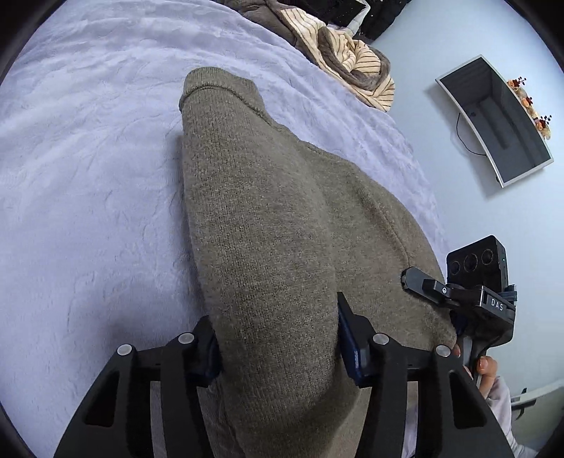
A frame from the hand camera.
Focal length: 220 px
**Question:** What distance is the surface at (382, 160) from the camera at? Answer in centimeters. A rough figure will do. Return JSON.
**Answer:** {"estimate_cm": 35}

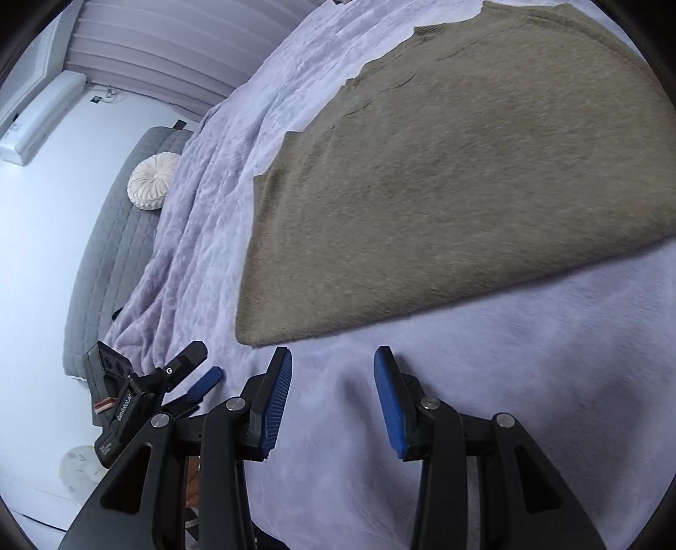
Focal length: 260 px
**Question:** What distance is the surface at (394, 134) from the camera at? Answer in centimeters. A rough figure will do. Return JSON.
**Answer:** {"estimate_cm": 15}

